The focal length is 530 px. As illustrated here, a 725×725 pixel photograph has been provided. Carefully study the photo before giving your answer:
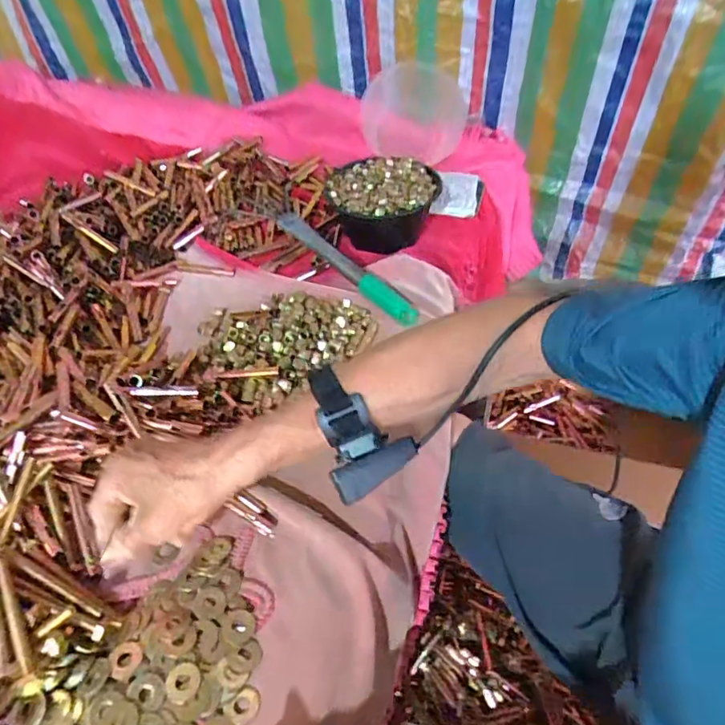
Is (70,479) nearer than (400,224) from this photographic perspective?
Yes

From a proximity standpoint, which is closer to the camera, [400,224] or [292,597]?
[292,597]

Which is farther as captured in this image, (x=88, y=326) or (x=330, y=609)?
(x=88, y=326)

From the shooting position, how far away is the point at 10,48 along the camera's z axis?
105.0 cm

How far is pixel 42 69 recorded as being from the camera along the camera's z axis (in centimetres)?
107.2

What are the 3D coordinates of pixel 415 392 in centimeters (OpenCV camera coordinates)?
(3.9, 2.2, 38.9)

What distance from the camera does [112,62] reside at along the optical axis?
1.016 metres

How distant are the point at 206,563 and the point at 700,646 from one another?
36.1 cm

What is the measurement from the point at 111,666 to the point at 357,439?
9.55 inches

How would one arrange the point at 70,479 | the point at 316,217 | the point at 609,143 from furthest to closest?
the point at 609,143, the point at 316,217, the point at 70,479

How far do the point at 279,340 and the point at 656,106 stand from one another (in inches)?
28.60

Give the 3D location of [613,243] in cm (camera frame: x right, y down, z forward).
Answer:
(49.5, -23.4, 103.5)

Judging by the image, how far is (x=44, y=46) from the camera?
103.2 centimetres

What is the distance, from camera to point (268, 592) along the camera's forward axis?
429 mm

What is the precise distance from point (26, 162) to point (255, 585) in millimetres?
843

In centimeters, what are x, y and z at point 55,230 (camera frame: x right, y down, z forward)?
(-39.8, -17.1, 68.2)

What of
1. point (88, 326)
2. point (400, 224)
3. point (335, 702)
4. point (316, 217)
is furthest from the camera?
point (316, 217)

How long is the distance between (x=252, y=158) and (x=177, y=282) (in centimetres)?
28.7

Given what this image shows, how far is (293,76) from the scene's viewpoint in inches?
38.92

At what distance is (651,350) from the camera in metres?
0.312

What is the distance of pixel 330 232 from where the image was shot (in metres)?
0.798

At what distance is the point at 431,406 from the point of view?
0.397 meters

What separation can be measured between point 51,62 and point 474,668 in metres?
1.314
